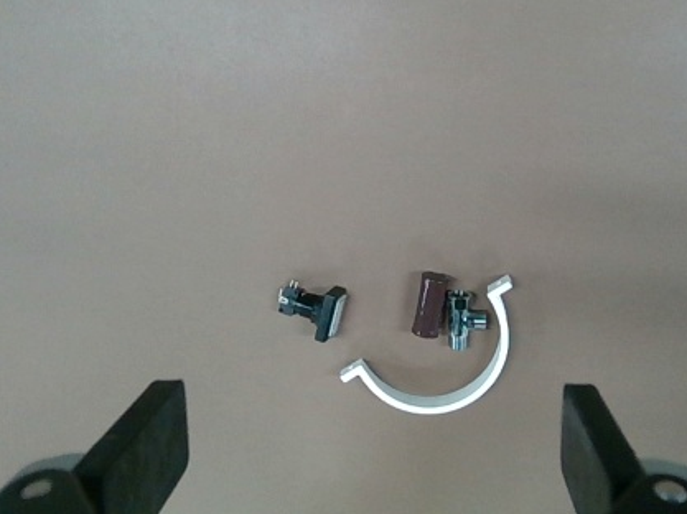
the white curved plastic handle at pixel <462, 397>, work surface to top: 2.1 cm
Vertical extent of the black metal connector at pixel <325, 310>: 2.8 cm
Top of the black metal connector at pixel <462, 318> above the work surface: 1.9 cm
